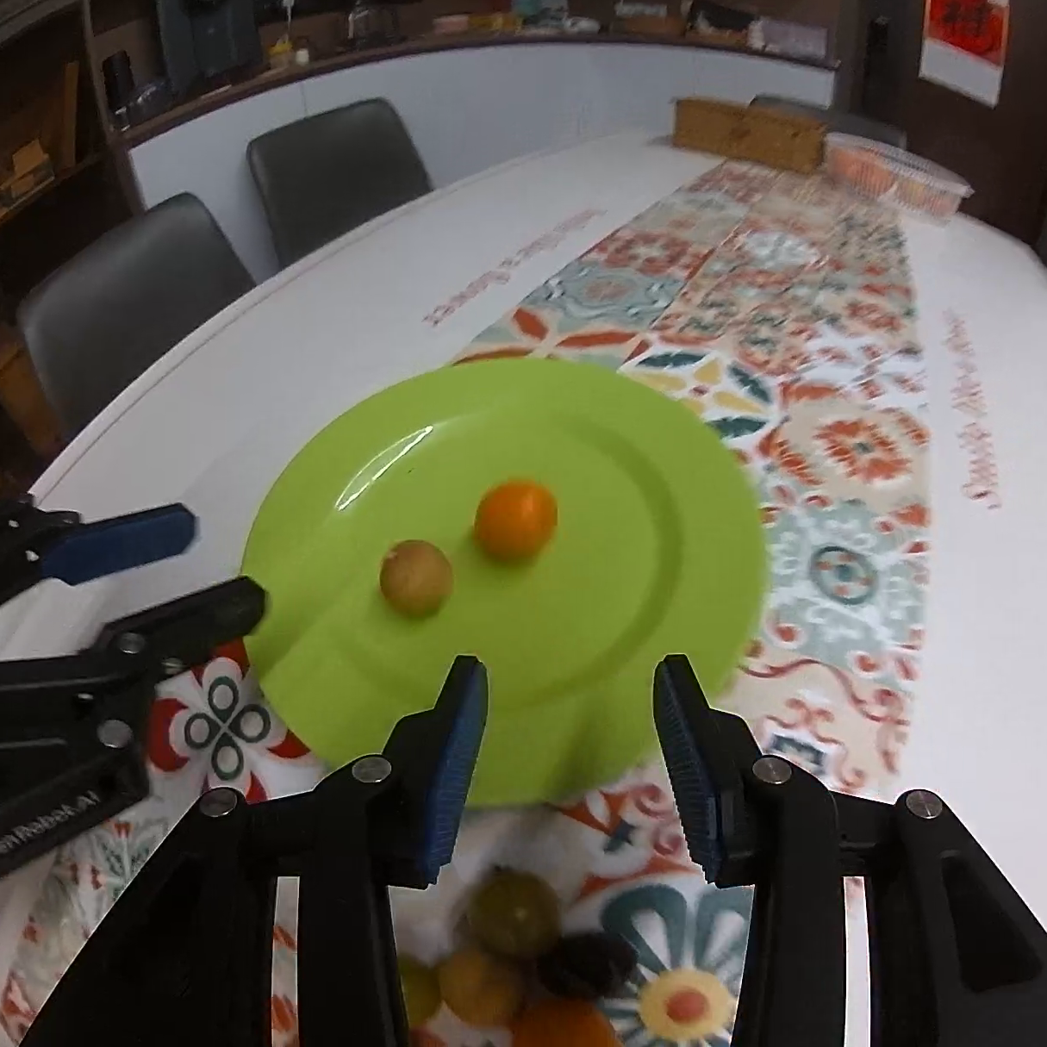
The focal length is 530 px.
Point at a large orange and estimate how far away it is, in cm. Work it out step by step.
Position in the image: (517, 518)
Opposite edges: (475, 520), (557, 520)
Size in pixels = 557 − 475 = 82 px
Physical size ≈ 3.1 cm
Depth = focal length × physical size ÷ size in pixels = 530 × 3.1 ÷ 82 = 20.0 cm
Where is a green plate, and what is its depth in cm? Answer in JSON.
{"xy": [651, 564], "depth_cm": 20.6}
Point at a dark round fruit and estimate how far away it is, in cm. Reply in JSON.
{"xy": [588, 965], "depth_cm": 10.5}
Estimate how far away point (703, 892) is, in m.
0.135
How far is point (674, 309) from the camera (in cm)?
34.6
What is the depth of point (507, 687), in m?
0.178
